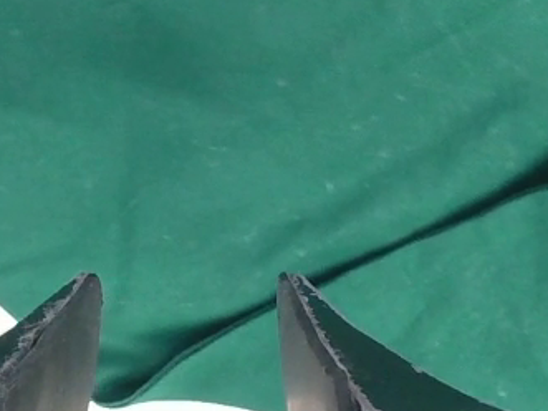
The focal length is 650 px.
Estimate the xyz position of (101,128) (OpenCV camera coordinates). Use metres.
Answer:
(-0.051, -0.023, 0.185)

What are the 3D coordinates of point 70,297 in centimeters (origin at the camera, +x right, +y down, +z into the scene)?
(-3.9, 1.8, 12.3)

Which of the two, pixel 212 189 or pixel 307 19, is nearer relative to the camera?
pixel 307 19

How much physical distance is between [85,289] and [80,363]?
0.052 ft

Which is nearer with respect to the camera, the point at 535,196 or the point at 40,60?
the point at 40,60

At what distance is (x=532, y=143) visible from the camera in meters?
0.207

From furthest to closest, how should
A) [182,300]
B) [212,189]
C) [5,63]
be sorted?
[182,300] > [212,189] > [5,63]

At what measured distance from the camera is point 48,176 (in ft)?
0.631

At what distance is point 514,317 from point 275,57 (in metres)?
0.124

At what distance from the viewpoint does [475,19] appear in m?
0.181

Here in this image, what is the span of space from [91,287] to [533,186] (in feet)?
0.490

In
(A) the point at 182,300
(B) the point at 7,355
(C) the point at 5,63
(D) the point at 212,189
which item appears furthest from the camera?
(A) the point at 182,300

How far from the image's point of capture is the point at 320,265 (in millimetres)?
225

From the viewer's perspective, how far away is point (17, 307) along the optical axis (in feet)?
0.723

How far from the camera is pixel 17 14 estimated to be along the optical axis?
0.536ft

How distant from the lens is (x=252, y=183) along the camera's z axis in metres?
0.203

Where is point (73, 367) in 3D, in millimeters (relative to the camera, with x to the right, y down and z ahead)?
(-36, 29, 116)

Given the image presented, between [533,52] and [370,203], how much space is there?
0.066 meters

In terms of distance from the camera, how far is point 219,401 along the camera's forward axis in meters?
0.257

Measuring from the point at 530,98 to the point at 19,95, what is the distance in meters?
0.151

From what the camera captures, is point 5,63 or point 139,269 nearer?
point 5,63

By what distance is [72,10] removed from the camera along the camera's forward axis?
0.541 ft

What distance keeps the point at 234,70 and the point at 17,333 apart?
0.335 ft
